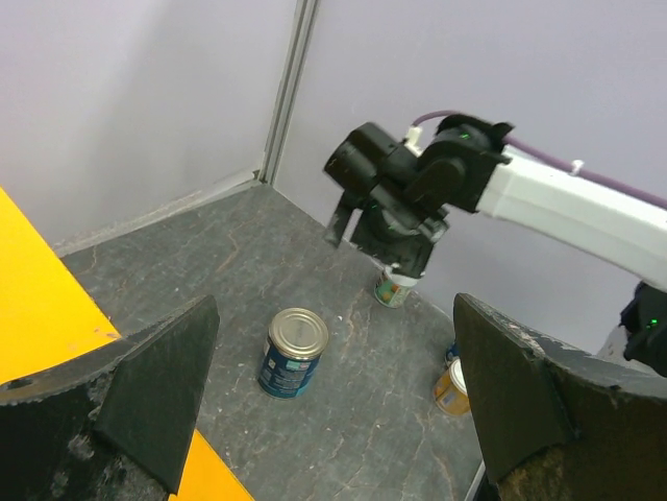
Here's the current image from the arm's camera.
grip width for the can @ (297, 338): 7.5 centimetres
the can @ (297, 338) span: 13.2 centimetres
